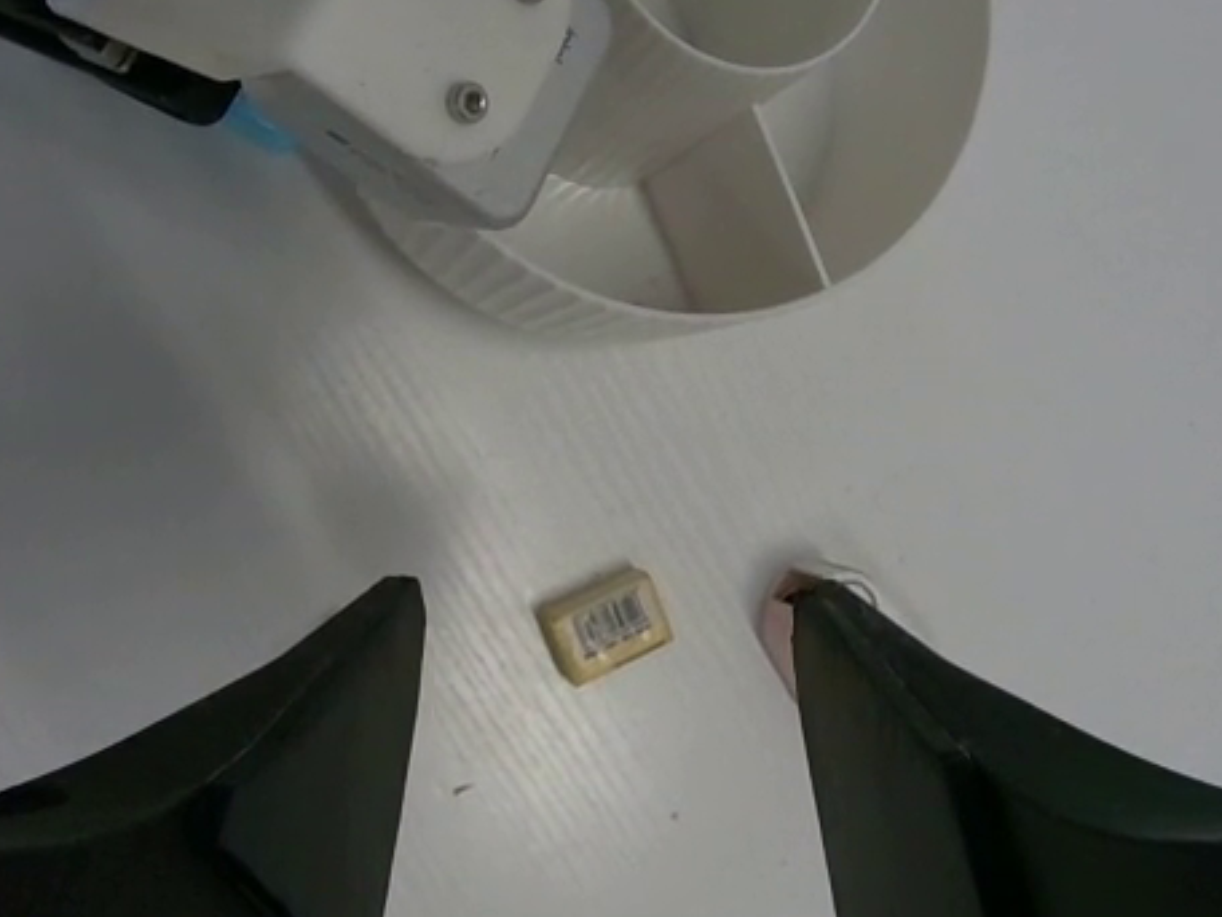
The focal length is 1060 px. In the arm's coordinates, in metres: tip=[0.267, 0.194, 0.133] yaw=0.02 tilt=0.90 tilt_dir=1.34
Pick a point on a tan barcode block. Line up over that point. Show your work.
Tan barcode block: pixel (609, 623)
Spot straight below the gripper: (441, 538)
Gap right in the image ~ 0.046 m
Gap up in the image ~ -0.024 m
Image right, in the arm's axes = (cos(yaw), sin(yaw)) = (cos(0.02), sin(0.02)) = (1.000, 0.020)
Image up, in the arm's axes = (-sin(yaw), cos(yaw)) = (-0.020, 1.000)
Move = gap right * image right + gap up * image up = 0.046 * (1.000, 0.020) + (-0.024) * (-0.020, 1.000) = (0.046, -0.023) m
Target = tip + move = (0.267, 0.194) + (0.046, -0.023) = (0.313, 0.171) m
Distance to move = sqrt(0.046**2 + (-0.023)**2) = 0.051 m
Lined up already (within 0.02 m)? 0.051 >= 0.02, so no
